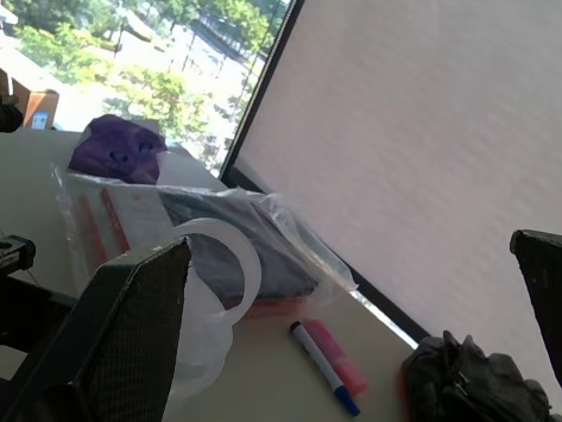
Not the pixel distance, the real one: how far is the spot at x=459, y=67 from the spot at x=510, y=69?
A) 176 mm
B) 83 mm
B
Not the pixel distance, the real one: how far is the spot at x=440, y=302 from the spot at x=535, y=98?
A) 369 mm
B) 193 mm
A
Not the pixel distance, the real one: how far is the spot at x=436, y=281 from the spot at x=160, y=213?
A) 1017 mm
B) 524 mm
B
is the spot at x=535, y=98 further away than 400 mm from cam
A) Yes
B) No
A
Which of these two is further from the camera: the spot at x=440, y=302, the spot at x=160, y=213?
A) the spot at x=160, y=213
B) the spot at x=440, y=302
B
